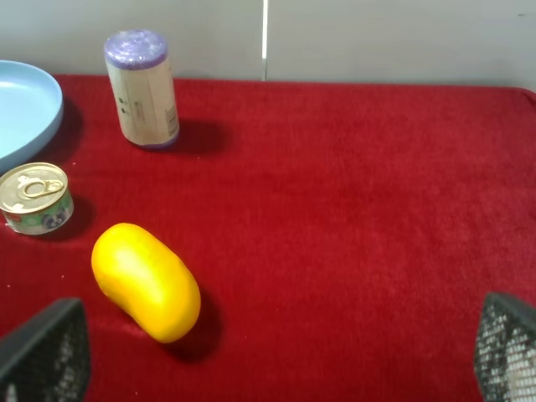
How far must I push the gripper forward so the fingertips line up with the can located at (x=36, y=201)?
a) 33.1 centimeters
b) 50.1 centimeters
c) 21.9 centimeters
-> a
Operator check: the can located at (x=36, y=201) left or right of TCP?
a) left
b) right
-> a
